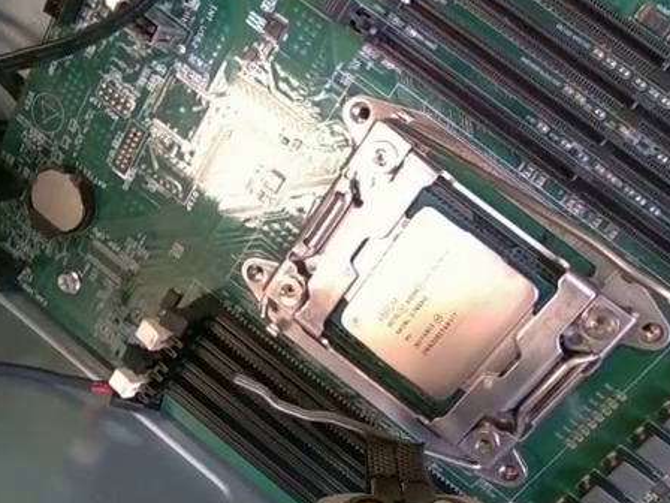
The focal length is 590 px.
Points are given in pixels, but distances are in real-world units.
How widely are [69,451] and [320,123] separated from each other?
11.7cm

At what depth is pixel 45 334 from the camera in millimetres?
198

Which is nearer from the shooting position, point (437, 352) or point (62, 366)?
point (437, 352)

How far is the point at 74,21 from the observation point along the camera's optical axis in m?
0.179

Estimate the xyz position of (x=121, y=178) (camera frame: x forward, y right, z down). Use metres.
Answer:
(0.185, -0.066, -0.022)

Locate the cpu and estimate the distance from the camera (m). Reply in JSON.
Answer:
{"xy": [435, 303], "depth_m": 0.153}

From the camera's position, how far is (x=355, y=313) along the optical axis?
0.161m

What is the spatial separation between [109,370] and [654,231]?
17.1 centimetres

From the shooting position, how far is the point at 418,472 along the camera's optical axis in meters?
0.133

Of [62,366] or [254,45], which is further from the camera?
[62,366]

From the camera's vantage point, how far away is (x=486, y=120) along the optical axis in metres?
0.146

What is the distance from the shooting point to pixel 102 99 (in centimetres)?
18.1

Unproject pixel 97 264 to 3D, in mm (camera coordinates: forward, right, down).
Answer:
(194, -77, 4)

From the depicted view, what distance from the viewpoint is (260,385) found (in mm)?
179

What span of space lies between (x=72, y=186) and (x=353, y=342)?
99mm

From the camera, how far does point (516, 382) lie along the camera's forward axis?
0.152m

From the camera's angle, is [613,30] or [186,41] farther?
[186,41]

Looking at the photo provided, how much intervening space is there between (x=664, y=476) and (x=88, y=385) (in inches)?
6.72
